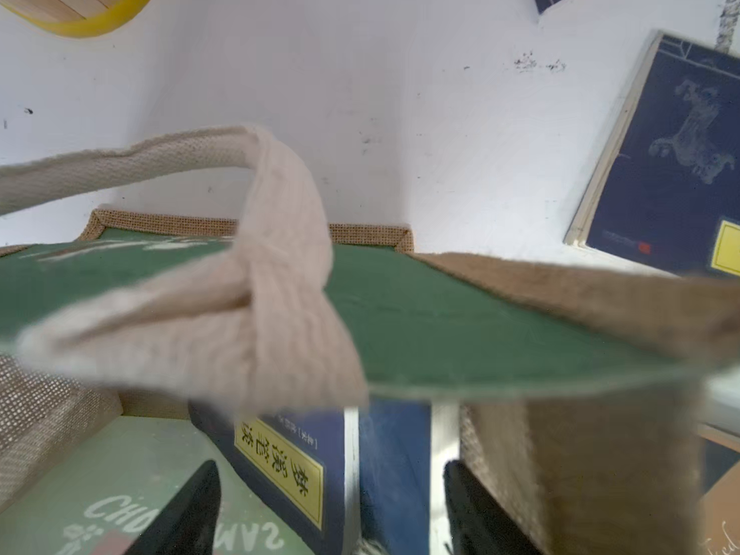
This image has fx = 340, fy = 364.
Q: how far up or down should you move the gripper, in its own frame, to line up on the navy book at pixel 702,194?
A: Up: 1.6 inches
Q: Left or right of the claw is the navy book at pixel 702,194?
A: Right
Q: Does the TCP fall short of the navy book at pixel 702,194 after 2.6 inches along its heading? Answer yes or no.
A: Yes
